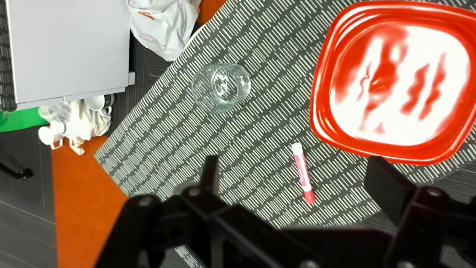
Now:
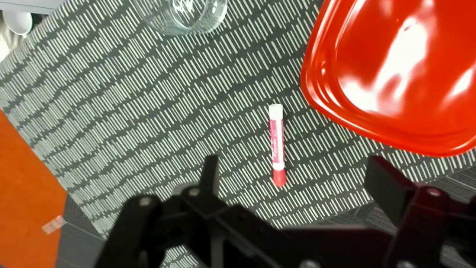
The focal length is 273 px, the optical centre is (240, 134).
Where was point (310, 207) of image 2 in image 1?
[338, 217]
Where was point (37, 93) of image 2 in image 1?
[131, 159]
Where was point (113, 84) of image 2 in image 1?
[181, 145]
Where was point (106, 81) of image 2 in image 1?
[176, 144]
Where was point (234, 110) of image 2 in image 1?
[267, 151]
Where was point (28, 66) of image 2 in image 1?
[124, 142]
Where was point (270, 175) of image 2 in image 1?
[303, 196]
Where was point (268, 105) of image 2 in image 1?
[291, 145]
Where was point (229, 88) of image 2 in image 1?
[261, 136]
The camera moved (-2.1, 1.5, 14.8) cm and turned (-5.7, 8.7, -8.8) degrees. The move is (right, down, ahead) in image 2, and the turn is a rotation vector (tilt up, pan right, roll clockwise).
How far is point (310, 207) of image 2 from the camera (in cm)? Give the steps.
Match in image 1: (338, 217)
Lens distortion: small
Without the rotation = (338, 217) rotated by (5.7, -8.7, 8.8) degrees = (281, 196)
Shift in x = 281 - 310 = -29 px
Pixels from centre = 281 - 240 = 41 px
Depth = (focal length * move right - pixels from centre * move ahead) / shift = (273 * (-2.1) - 41 * 14.8) / (-29) = (-573.3 - 606.8) / (-29) = -1180.1 / (-29) = 40.7 cm
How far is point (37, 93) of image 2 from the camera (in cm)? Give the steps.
Match in image 1: (131, 159)
Lens distortion: small
Without the rotation = (131, 159) rotated by (5.7, -8.7, 8.8) degrees = (79, 111)
Shift in x = 79 - 37 = 42 px
Pixels from centre = 79 - 240 = -161 px
Depth = (focal length * move right - pixels from centre * move ahead) / shift = (273 * (-2.1) - (-161) * 14.8) / 42 = (-573.3 - (-2382.8)) / 42 = 1809.5 / 42 = 43.1 cm
